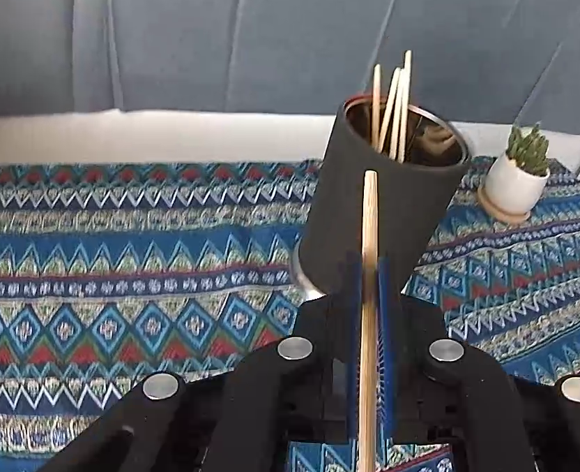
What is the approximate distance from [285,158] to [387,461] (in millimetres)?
459

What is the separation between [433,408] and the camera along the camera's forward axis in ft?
0.244

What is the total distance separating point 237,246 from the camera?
1.332 feet

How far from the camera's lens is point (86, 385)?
28.2 centimetres

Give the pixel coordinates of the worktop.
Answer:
(19,262)

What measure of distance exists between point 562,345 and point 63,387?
1.503 ft

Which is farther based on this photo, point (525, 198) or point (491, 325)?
point (525, 198)

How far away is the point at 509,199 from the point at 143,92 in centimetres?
49.2

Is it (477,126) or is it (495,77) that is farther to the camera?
(477,126)

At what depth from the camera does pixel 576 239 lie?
51.5cm

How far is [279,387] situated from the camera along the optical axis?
7.6 centimetres

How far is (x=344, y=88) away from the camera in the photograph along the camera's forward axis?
575 mm

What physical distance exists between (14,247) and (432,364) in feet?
1.290

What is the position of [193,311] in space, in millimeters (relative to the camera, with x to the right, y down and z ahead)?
(-81, 64, 351)

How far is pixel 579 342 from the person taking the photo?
0.380 metres

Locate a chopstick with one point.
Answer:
(369, 368)

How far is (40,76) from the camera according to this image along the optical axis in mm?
453

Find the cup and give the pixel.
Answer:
(386, 193)

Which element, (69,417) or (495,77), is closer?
(69,417)

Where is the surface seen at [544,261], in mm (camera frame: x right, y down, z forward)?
(313, 43, 472)
